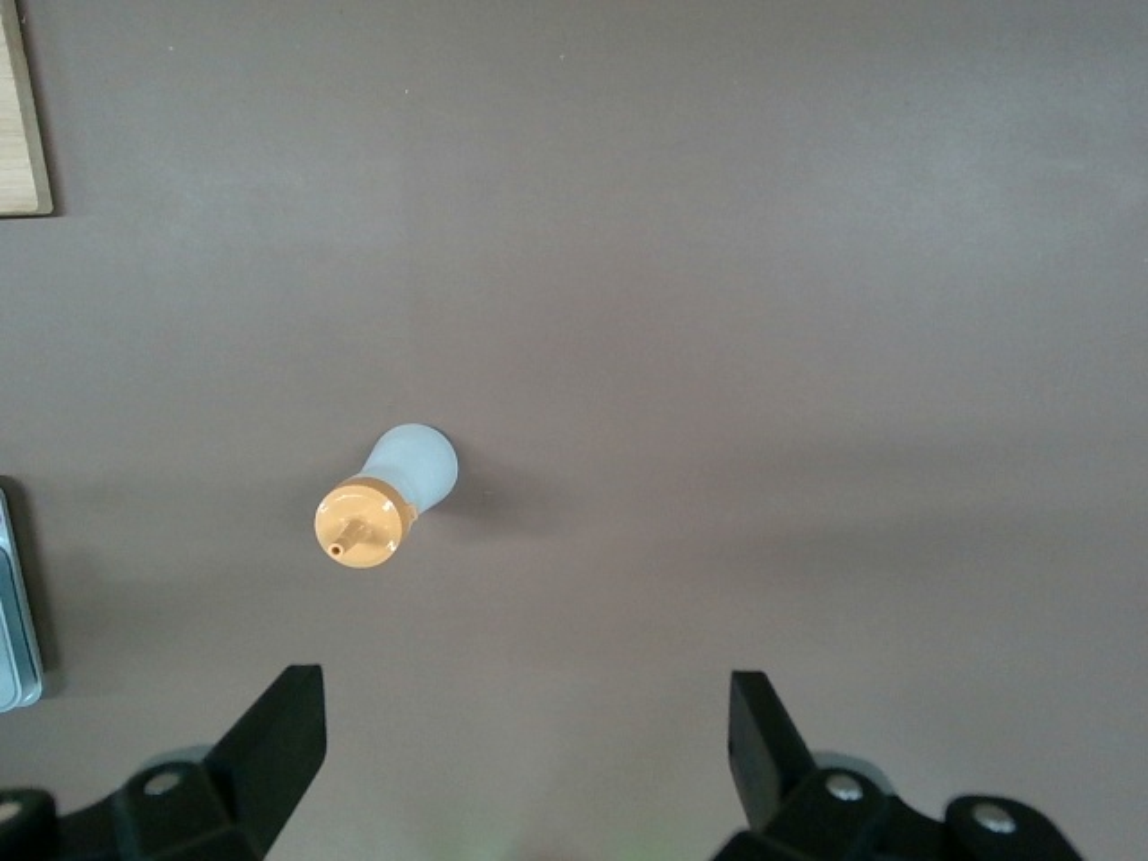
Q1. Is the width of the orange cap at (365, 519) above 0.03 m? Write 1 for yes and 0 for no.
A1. 1

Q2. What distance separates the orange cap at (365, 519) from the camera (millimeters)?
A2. 411 mm

